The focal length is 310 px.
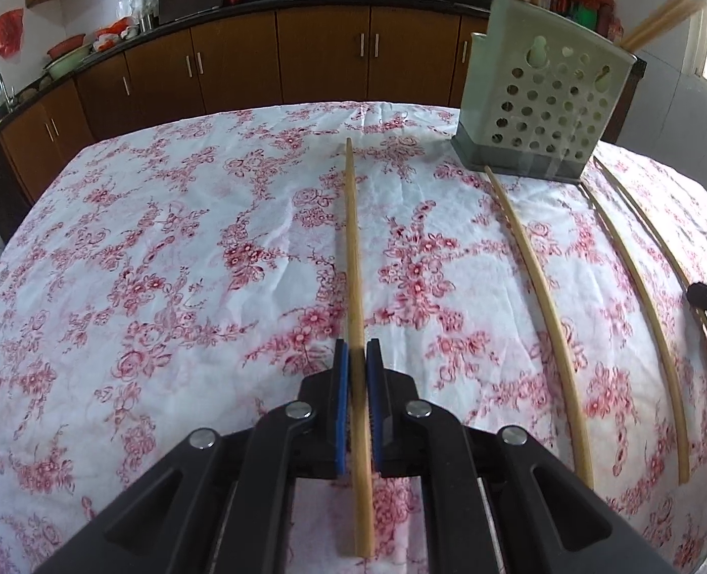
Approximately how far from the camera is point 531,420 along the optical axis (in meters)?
0.109

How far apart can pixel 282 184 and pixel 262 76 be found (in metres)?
1.212

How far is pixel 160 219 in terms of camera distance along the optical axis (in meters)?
0.180

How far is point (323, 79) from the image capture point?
108.1 cm

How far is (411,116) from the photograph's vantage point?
0.276 meters

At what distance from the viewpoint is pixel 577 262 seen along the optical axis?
16.3 cm

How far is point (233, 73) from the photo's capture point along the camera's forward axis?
101.1cm

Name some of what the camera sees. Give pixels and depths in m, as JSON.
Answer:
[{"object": "flowered tablecloth", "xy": [156, 273], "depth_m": 0.153}, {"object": "wooden chopstick", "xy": [353, 248], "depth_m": 0.163}, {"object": "pale green perforated utensil holder", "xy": [545, 112], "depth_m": 0.171}]

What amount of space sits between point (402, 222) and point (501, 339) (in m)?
0.088

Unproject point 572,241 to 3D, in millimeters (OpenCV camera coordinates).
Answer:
(152, -30, 174)

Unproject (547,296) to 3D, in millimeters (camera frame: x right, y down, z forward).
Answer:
(102, 6, 141)

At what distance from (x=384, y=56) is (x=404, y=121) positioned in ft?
3.500

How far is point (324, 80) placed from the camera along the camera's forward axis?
1.082 meters

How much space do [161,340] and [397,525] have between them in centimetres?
13.1

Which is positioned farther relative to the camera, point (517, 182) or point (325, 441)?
point (517, 182)

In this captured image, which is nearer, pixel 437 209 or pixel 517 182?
pixel 437 209

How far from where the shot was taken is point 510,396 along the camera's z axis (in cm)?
11.6
